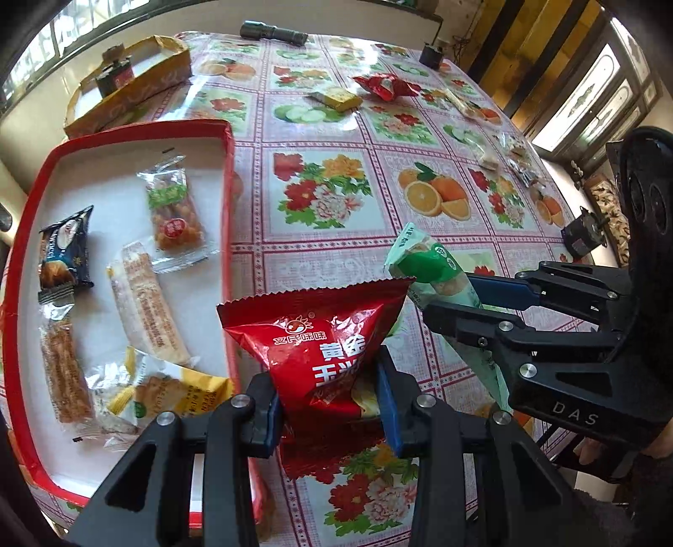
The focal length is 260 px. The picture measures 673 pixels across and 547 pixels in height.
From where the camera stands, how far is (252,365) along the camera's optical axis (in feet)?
0.533

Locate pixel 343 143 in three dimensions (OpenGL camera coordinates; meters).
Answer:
(0.010, 0.154, -0.254)

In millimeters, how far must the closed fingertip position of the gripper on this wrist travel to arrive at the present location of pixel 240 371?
71

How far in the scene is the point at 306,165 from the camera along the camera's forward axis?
0.764 feet

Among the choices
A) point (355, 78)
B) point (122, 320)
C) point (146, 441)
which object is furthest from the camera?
point (355, 78)

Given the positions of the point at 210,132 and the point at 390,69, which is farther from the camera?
the point at 390,69

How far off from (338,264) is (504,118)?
20.84 inches

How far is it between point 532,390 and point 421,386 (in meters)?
0.119

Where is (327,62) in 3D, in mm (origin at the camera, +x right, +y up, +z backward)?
(-11, 407, -347)

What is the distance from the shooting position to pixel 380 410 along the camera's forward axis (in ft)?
0.290

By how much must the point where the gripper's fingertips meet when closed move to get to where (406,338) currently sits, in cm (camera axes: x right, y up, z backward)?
(5.6, -0.6, -5.9)

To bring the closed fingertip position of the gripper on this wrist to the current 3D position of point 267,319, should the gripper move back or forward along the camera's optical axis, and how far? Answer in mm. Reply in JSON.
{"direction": "back", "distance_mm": 30}

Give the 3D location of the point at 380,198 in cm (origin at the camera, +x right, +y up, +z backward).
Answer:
(4.5, 8.2, -23.5)

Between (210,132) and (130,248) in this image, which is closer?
(130,248)

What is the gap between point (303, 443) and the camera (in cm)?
9.6

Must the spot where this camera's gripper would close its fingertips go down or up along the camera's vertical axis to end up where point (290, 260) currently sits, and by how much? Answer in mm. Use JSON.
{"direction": "up", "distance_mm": 53}

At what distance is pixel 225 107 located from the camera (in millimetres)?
233

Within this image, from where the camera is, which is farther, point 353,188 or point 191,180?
point 353,188

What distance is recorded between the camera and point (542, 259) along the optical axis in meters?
0.255

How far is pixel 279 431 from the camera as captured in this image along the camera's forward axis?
0.258ft

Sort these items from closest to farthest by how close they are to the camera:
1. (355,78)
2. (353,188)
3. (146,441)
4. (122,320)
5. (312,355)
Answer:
(146,441) < (312,355) < (122,320) < (353,188) < (355,78)

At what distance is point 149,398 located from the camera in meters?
0.103

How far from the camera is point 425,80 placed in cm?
38.7

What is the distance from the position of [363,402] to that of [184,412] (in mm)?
101

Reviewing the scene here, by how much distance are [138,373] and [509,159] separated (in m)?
0.528

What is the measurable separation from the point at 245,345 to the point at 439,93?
1.768ft

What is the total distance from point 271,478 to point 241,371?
79 millimetres
